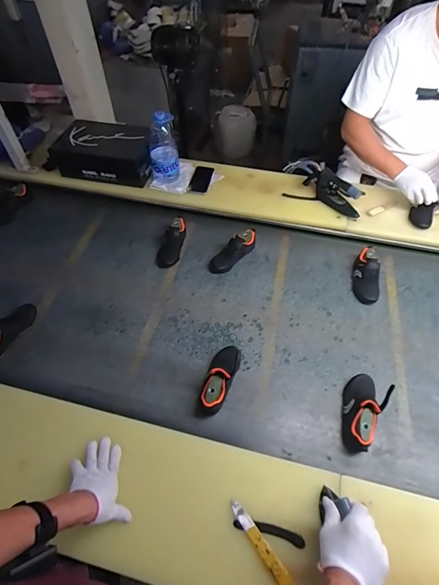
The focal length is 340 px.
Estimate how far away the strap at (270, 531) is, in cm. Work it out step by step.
Edge pixels: (234, 520), (305, 542)
Real size across the line of sight ≈ 14.5 cm
Apparent size = sqrt((305 - 234)^2 + (542 - 520)^2) = 74 px
Depth = focal length * real size / apparent size = 340 * 14.5 / 74 = 66.6 cm
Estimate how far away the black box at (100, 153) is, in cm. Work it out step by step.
Edge pixels: (48, 149), (150, 163)
Real size across the line of sight ≈ 38.6 cm
Apparent size = sqrt((150 - 48)^2 + (163 - 149)^2) = 103 px
Depth = focal length * real size / apparent size = 340 * 38.6 / 103 = 127.4 cm
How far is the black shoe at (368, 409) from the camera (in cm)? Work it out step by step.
Edge pixels: (372, 380), (345, 448)
Real size across the line of sight ≈ 17.5 cm
Apparent size = sqrt((372 - 345)^2 + (448 - 380)^2) = 73 px
Depth = focal length * real size / apparent size = 340 * 17.5 / 73 = 81.5 cm
